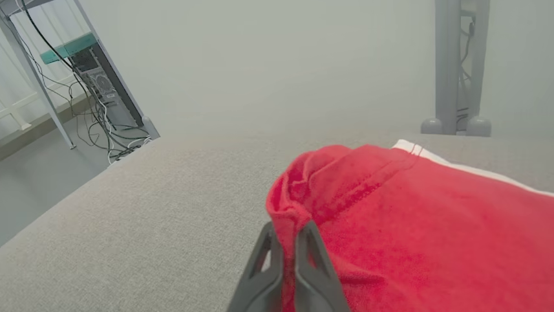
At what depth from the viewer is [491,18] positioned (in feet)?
1.589

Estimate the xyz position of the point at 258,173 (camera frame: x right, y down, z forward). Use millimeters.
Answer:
(-20, 20, 357)

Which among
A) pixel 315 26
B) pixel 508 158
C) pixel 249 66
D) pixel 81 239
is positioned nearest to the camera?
pixel 508 158

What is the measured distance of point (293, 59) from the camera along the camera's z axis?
0.701 meters

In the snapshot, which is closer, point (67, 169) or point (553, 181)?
point (553, 181)

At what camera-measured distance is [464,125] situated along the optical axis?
0.589m

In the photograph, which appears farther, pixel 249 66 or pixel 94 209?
pixel 249 66

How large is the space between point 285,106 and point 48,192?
55.36 inches

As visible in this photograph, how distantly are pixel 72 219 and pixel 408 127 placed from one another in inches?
23.22

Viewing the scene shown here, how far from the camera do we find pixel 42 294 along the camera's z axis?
293 millimetres

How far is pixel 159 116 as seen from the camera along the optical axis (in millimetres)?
1120

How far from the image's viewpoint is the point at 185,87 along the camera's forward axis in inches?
37.69

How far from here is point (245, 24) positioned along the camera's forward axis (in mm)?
721

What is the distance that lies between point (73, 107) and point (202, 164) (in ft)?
7.195

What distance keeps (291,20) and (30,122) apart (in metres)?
2.562

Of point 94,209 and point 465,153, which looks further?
point 94,209

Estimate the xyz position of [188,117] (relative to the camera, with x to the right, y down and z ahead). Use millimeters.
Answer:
(-278, -118, 1034)

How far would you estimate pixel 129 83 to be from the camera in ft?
3.604

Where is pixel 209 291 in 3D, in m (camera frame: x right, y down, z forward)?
(-0.051, 0.101, 0.228)

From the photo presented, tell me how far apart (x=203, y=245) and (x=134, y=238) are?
8.9cm

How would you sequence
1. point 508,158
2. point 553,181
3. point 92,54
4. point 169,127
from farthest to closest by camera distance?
point 92,54, point 169,127, point 508,158, point 553,181

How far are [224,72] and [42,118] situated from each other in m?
2.313

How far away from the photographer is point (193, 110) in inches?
39.40
